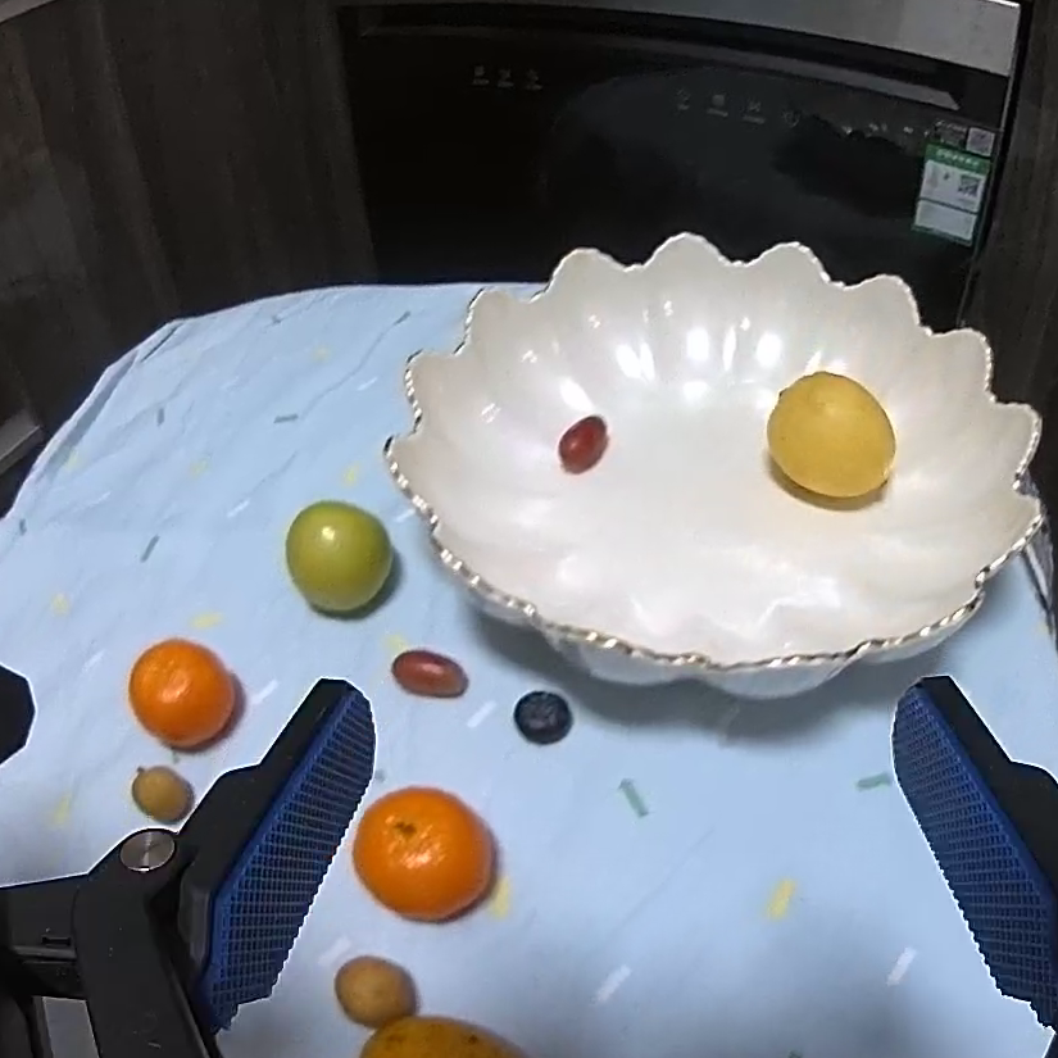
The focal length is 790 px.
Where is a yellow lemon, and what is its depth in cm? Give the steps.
Position in the image: (832, 437)
Endpoints: (769, 414), (893, 467)
Size in pixels = √((893 − 769)² + (467 − 414)²) = 135 px
True size ≈ 6.5 cm
Distance = focal length × true size ÷ size in pixels = 790 × 6.5 ÷ 135 = 38.0 cm
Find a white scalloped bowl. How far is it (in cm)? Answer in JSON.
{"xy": [686, 590], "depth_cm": 33.9}
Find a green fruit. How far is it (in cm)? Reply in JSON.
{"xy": [339, 555], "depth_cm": 31.6}
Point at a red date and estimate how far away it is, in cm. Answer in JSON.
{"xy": [582, 444], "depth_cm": 38.6}
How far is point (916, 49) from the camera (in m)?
0.432
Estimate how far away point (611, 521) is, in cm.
37.1
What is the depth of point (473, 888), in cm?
23.1
